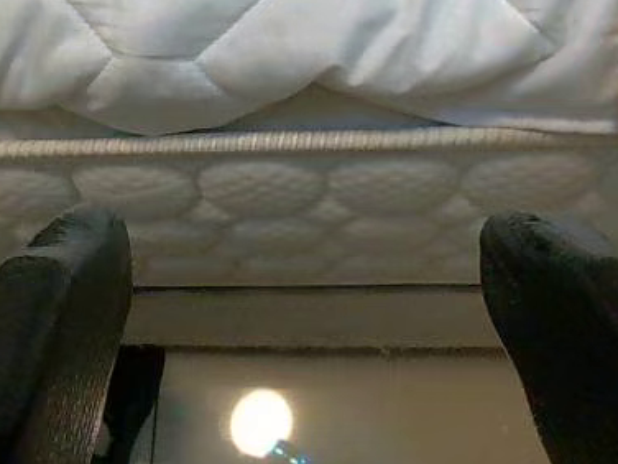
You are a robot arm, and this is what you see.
Of point [594, 83] and point [166, 162], the more remote from the camera is point [166, 162].
Point [439, 71] lies at roughly 0.279 metres from the camera.
As the crow flies, point [140, 96] to point [125, 27] is 0.032 metres.
The picture puts point [140, 96] at a depth of 0.290 metres.
The estimated depth of point [592, 28] from the camera is 0.269 metres.
Looking through the camera, point [125, 27] is about 0.270 metres away.
In the real scene, point [439, 71] and point [183, 371] are separated by 0.581 metres, point to point.
Point [183, 371] sits 0.776 metres from the camera.
